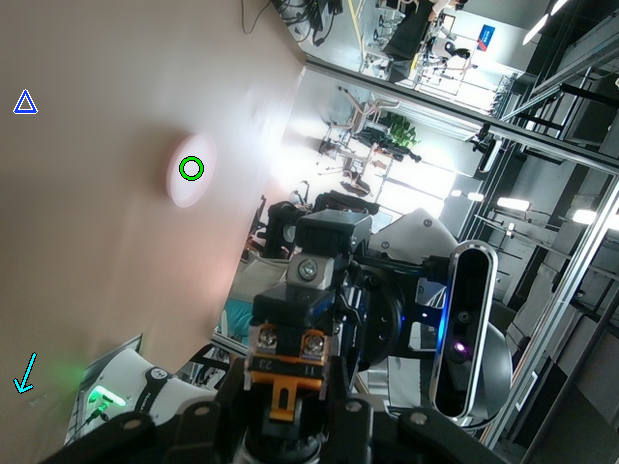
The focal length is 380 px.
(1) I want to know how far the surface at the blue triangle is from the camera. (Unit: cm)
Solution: 46.3cm
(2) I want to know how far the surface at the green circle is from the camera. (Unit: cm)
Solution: 87.4cm
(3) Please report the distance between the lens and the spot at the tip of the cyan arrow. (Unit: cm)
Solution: 64.3cm
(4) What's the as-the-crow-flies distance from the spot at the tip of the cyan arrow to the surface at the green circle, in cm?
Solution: 53.2cm
